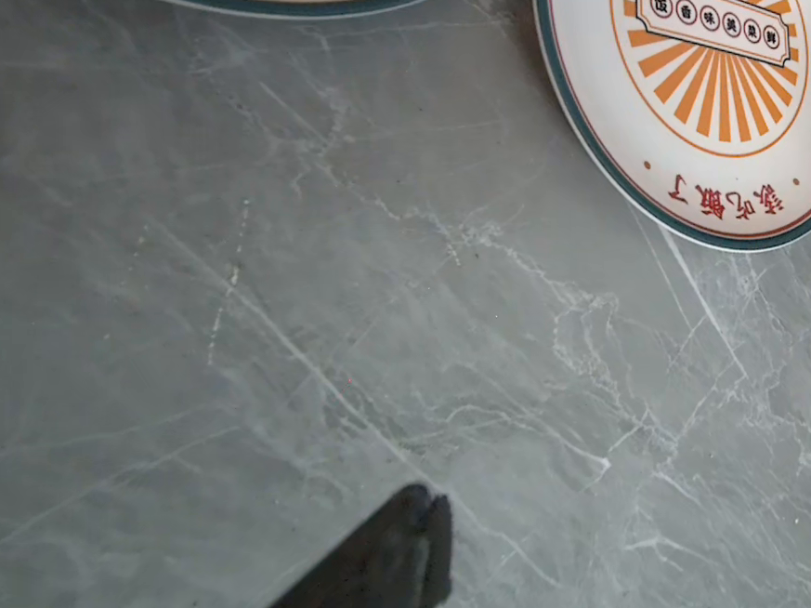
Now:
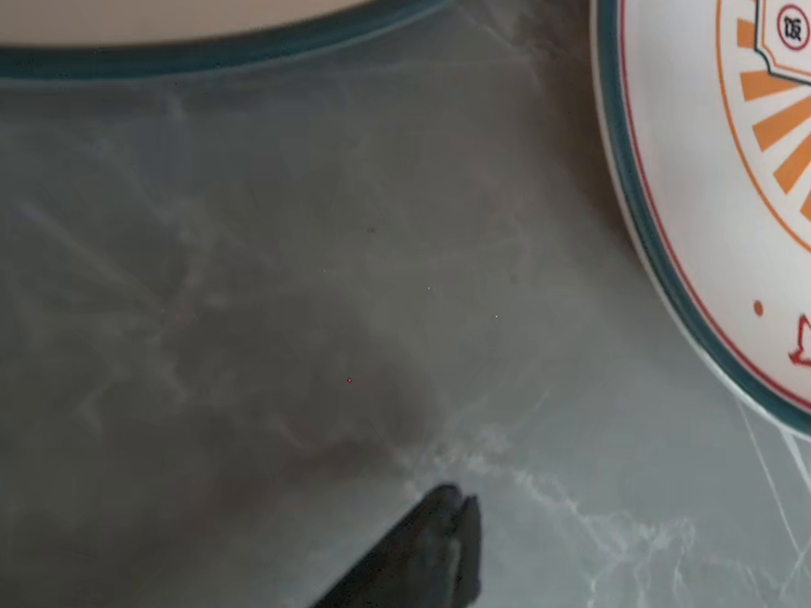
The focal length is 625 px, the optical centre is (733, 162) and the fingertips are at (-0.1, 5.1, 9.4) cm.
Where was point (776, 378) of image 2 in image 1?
[660, 201]
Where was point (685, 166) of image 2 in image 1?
[595, 81]
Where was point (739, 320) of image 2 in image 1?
[633, 168]
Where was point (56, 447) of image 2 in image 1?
[282, 200]
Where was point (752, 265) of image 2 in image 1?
[642, 142]
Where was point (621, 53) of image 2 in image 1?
[551, 16]
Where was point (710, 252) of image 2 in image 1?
[613, 130]
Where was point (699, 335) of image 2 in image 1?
[606, 165]
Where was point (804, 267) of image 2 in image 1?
[678, 147]
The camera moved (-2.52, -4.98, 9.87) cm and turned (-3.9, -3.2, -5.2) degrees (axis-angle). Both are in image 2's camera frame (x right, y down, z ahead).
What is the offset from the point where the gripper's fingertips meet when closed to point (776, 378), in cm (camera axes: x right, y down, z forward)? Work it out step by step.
Match in image 1: (660, 201)
Lens distortion: small
Without the rotation = (660, 201) rotated by (3.9, 3.2, 5.2) degrees = (694, 153)
Disparity in y = 153 - 378 = -225 px
Pixels from centre = 153 - 162 = -9 px
Depth = (focal length * move down - pixels from centre * move ahead) / disparity = (625 * (-4.98) - (-9) * 9.87) / (-225) = (-3112.5 - (-88.83)) / (-225) = -3023.67 / (-225) = 13.4 cm
Right of the camera ≈ 0.9 cm
Down from the camera ≈ 4.3 cm
From the fingertips = (right, down, depth) - fingertips = (0.9, 4.3, 13.4) - (-0.1, 5.1, 9.4) = (1.0, -0.8, 4.0) cm
Would closing now pinch that exact spot? no
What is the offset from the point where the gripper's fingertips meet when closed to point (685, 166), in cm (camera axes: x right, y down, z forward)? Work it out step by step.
Match in image 1: (595, 81)
Lens distortion: small
Without the rotation = (595, 81) rotated by (3.9, 3.2, 5.2) degrees = (640, 28)
Disparity in y = 28 - 166 = -138 px
Pixels from centre = 28 - 162 = -134 px
Depth = (focal length * move down - pixels from centre * move ahead) / disparity = (625 * (-4.98) - (-134) * 9.87) / (-138) = (-3112.5 - (-1322.58)) / (-138) = -1789.92 / (-138) = 13.0 cm
Right of the camera = (x - centre x) * depth / focal length = (685 - 733) * 13.0 / 625 = -1.0 cm
Down from the camera = (y - centre y) * depth / focal length = (166 - 162) * 13.0 / 625 = 0.1 cm
From the fingertips = (right, down, depth) - fingertips = (-1.0, 0.1, 13.0) - (-0.1, 5.1, 9.4) = (-0.9, -5.0, 3.6) cm
Would closing now pinch that exact spot? no
